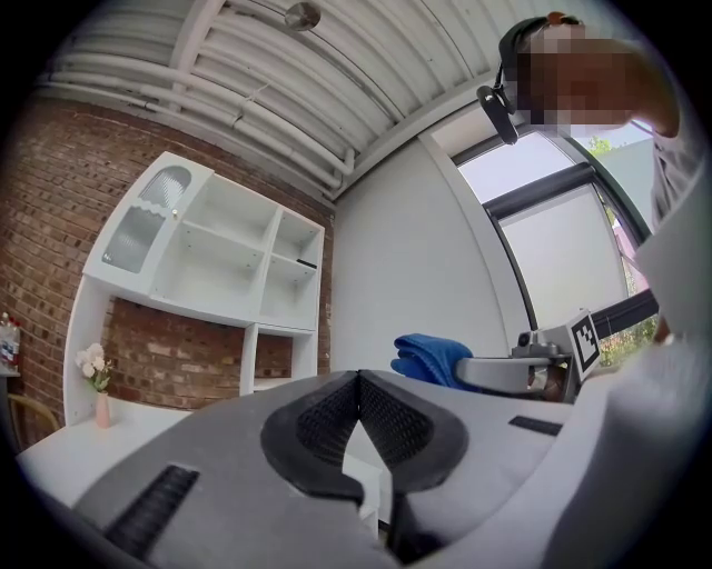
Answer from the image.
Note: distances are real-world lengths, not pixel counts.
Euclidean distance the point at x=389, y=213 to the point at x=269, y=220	80.4 cm
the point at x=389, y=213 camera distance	113.6 cm
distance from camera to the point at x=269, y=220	91.7 cm
